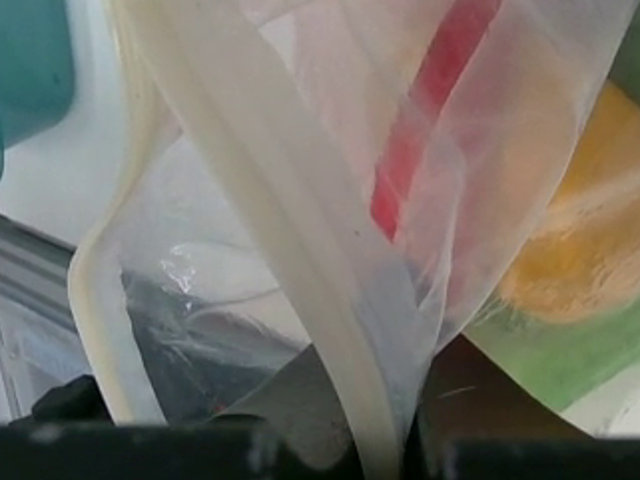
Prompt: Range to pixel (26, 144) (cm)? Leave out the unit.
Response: 66.1

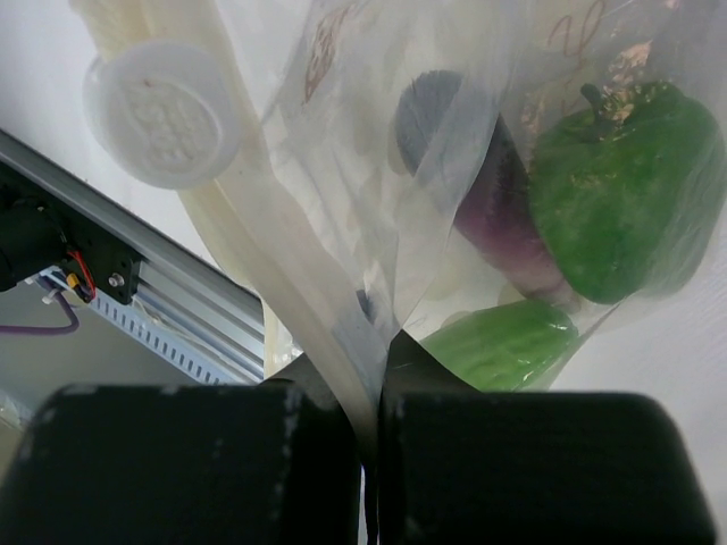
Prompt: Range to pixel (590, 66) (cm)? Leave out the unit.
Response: 23.5

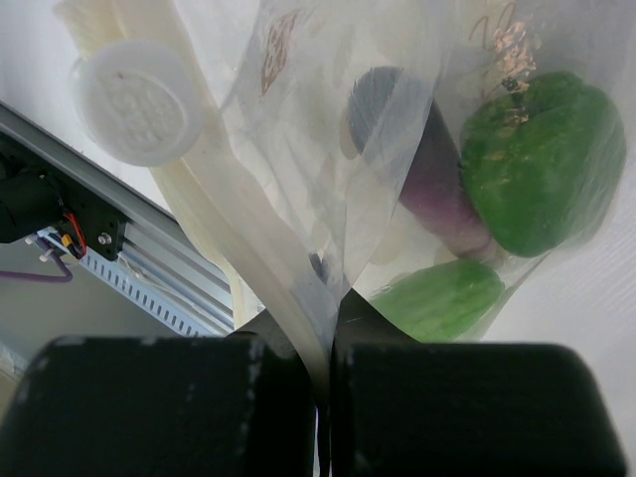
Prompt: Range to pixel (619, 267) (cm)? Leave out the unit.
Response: 26.9

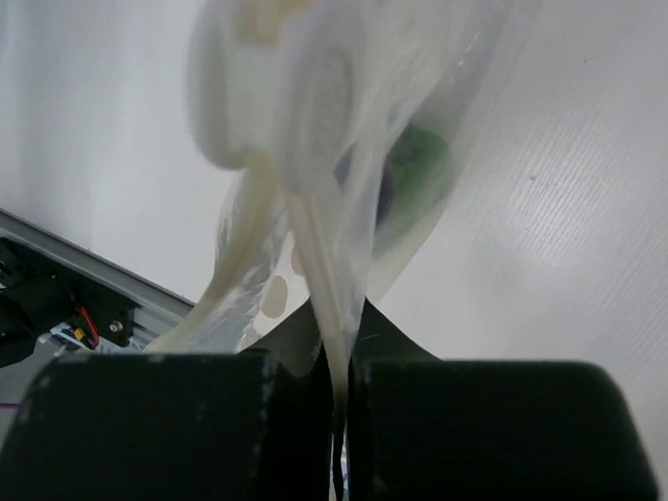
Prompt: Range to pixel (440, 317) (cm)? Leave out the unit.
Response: 36.3

